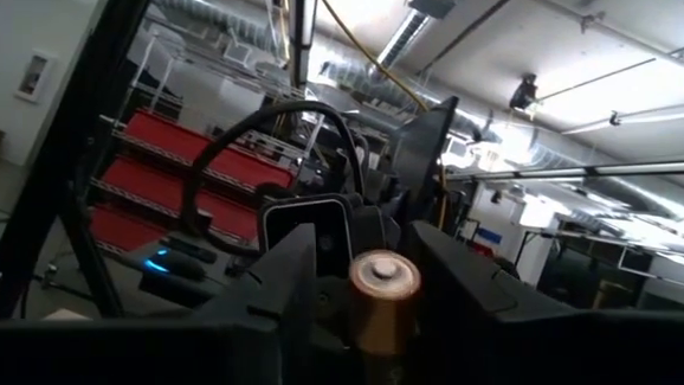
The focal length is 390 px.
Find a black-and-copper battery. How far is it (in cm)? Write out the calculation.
Pixel: (385, 276)
Edges: (350, 317), (414, 317)
Size in pixels = 414 − 350 = 64 px
Physical size ≈ 1.4 cm
Distance = focal length × physical size ÷ size in pixels = 390 × 1.4 ÷ 64 = 8.5 cm
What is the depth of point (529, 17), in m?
3.041
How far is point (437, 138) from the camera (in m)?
0.862
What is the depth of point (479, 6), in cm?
315.8
